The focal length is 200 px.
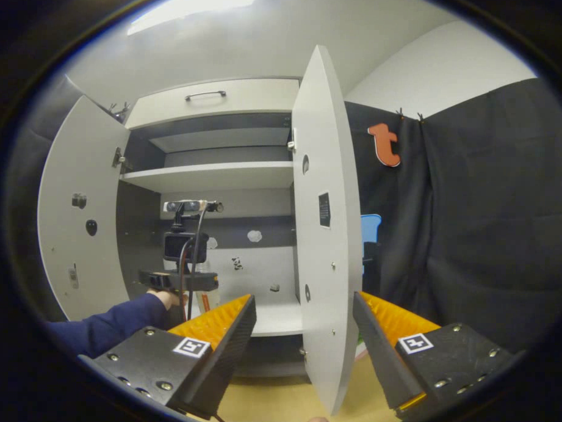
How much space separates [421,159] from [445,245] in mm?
569

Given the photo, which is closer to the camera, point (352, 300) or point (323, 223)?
point (352, 300)

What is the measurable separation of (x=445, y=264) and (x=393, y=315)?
1.014 metres

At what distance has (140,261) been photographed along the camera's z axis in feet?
1.583

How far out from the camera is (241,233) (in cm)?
72.6

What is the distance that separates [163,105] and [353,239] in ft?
2.005

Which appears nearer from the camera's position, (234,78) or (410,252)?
(234,78)

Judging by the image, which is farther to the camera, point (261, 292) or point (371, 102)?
point (371, 102)

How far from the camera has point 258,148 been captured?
716mm

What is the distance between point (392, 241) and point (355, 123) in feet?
2.381

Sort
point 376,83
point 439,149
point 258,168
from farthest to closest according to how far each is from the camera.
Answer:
point 376,83 > point 439,149 > point 258,168

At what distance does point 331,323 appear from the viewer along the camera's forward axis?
7.91 inches

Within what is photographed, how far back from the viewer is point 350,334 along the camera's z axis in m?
0.156

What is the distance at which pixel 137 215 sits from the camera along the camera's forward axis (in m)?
0.493

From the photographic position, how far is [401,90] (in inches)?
43.22

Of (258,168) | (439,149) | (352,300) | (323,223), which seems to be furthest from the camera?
(439,149)

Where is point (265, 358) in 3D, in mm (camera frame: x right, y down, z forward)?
(-62, 491, 422)

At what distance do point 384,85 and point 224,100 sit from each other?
5.608ft

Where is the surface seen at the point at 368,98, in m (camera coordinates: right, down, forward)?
(0.852, -1.331, 1.551)

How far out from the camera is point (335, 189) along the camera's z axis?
7.35 inches

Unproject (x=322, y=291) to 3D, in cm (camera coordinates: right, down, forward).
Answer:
(5.4, 12.2, 23.8)

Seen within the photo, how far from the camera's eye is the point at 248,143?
2.195 feet

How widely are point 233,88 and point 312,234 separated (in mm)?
498
